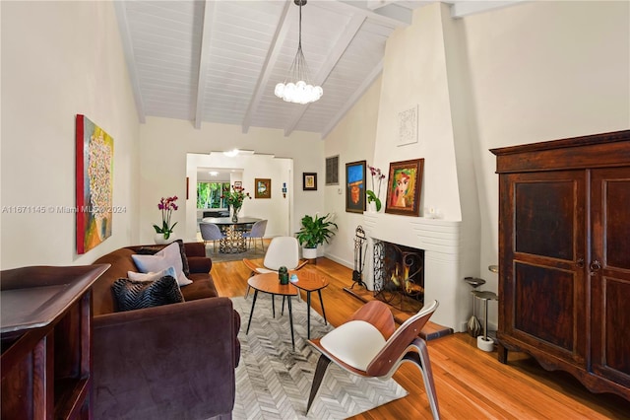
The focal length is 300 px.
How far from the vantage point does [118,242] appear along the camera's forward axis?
3500 mm

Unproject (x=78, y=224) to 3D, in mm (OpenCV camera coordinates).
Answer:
(-1642, 99, 2062)

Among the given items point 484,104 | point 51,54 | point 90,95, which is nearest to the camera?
point 51,54

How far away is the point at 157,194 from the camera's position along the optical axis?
5336 millimetres

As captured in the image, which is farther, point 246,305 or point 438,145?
point 246,305

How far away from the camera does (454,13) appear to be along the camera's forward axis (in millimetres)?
3205

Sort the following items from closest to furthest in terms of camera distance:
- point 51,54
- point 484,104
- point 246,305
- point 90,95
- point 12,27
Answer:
point 12,27 < point 51,54 < point 90,95 < point 484,104 < point 246,305

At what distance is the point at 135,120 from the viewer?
4688mm

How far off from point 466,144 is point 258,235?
525 cm

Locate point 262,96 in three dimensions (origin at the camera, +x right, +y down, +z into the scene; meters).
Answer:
(-0.89, -1.91, 5.01)

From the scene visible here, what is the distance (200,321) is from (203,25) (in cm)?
349

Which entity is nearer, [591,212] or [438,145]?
[591,212]

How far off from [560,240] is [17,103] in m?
3.26

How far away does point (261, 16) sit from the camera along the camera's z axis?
3.65m

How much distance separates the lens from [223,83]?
4.66 metres

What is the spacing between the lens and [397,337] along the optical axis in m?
1.56

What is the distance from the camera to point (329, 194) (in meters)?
6.44

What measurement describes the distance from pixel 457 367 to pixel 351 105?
4.52m

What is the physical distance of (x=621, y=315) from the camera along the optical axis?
5.97ft

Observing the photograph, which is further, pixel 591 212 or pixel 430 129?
pixel 430 129

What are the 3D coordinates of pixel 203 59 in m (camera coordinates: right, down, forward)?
(-1.49, -2.00, 3.96)

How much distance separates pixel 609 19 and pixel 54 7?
369 cm

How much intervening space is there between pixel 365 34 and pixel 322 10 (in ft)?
2.39
